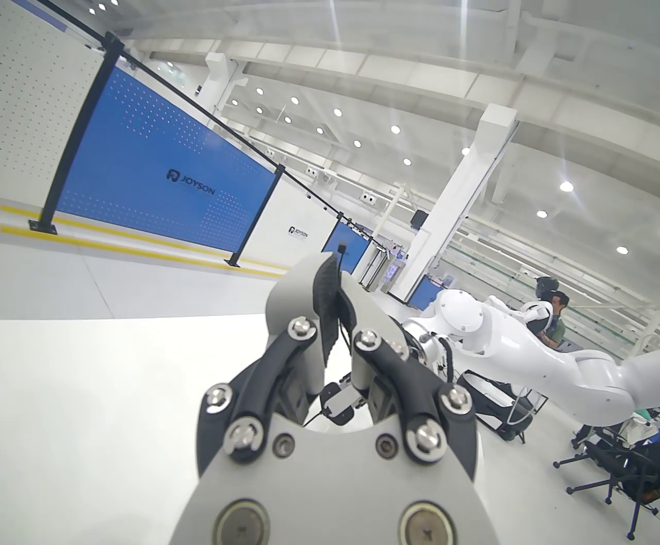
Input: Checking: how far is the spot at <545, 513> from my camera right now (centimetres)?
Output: It's 150 centimeters away.
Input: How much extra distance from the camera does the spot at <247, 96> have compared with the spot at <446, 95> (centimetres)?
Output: Roughly 233 centimeters farther from the camera.
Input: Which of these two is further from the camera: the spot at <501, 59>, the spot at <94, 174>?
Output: I think the spot at <501, 59>.
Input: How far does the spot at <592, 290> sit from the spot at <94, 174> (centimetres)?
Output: I get 694 centimeters.
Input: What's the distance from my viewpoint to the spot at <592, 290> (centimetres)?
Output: Approximately 425 centimeters.
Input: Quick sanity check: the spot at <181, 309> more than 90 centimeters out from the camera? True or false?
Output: true
